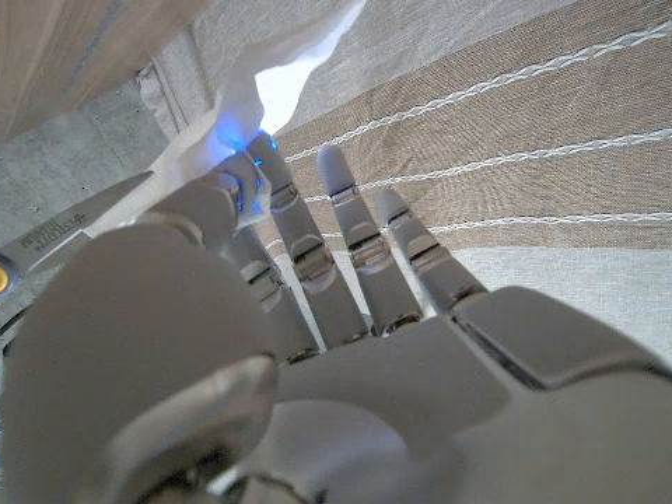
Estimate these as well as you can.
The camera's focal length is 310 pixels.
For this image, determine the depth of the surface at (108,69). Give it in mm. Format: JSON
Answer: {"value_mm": 584}
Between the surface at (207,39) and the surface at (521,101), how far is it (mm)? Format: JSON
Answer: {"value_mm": 600}
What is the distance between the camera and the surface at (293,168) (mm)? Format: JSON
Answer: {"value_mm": 754}
